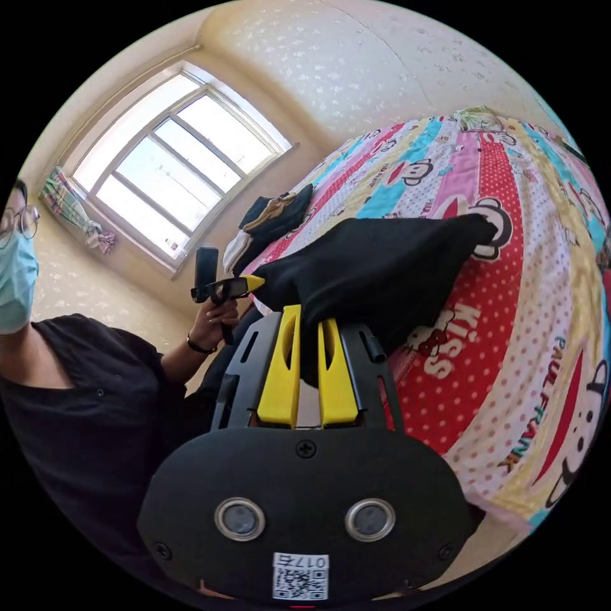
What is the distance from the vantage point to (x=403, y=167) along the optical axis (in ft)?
1.56

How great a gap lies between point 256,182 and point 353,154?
1003 millimetres

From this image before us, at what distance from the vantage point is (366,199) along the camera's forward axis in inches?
19.85

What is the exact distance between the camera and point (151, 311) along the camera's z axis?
1182 mm

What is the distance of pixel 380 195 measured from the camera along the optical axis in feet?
1.56

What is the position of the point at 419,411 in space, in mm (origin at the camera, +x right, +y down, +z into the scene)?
(138, 123, 172)

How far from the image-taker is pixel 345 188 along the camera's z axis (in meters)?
0.65

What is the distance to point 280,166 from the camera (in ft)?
4.87

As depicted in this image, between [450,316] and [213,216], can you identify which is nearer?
[450,316]

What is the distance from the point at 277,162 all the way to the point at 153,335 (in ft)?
6.40

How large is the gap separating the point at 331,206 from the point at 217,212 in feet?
4.67

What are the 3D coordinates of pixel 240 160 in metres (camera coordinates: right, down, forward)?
(-0.729, -1.671, 1.467)

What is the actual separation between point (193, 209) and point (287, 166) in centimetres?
108.3

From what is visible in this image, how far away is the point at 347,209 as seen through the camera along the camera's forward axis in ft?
1.78

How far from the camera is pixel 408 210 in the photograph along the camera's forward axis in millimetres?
367

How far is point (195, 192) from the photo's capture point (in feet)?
4.56

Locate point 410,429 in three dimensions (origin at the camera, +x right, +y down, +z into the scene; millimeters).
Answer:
(127, 145, 167)

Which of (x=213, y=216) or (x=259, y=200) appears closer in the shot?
(x=259, y=200)

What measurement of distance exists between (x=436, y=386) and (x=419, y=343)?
0.06 metres

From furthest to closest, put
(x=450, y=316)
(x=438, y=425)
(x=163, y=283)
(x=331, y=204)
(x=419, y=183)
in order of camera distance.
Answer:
(x=163, y=283)
(x=331, y=204)
(x=419, y=183)
(x=450, y=316)
(x=438, y=425)

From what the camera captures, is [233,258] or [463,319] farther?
[233,258]

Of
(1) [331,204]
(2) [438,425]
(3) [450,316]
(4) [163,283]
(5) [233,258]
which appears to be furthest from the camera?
(4) [163,283]

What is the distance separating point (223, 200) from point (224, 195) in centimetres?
8.0
